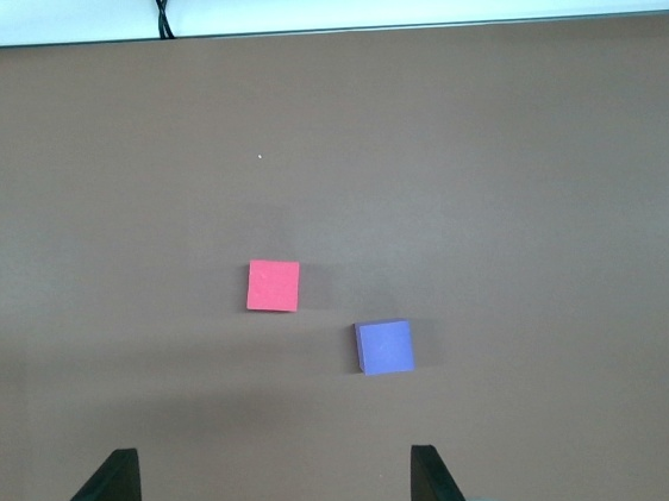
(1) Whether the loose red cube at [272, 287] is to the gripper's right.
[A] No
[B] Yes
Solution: [A] No
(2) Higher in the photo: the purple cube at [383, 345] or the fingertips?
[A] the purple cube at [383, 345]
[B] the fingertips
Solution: [A] the purple cube at [383, 345]
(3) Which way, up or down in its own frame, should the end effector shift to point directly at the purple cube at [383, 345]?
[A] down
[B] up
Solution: [A] down
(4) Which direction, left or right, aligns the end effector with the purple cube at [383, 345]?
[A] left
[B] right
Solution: [B] right
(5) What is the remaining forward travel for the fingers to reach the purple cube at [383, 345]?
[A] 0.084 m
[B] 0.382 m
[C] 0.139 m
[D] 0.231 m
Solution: [B] 0.382 m
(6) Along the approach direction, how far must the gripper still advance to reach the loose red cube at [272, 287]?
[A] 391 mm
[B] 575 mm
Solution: [A] 391 mm
